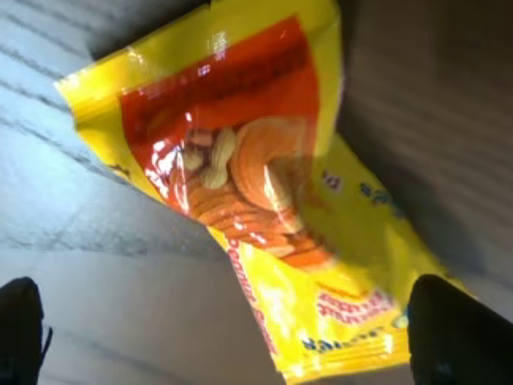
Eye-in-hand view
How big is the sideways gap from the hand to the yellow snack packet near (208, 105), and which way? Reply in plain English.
Laterally, the yellow snack packet lies away from the gripper tips by 0.002 m left.
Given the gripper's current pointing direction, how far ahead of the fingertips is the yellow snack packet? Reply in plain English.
Along the tool axis, the yellow snack packet sits beyond the tool tip by 0.030 m.
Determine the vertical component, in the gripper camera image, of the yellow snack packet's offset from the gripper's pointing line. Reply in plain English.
The TCP, moving up or down in the tool frame to center on the yellow snack packet, needs to go 0.030 m up.
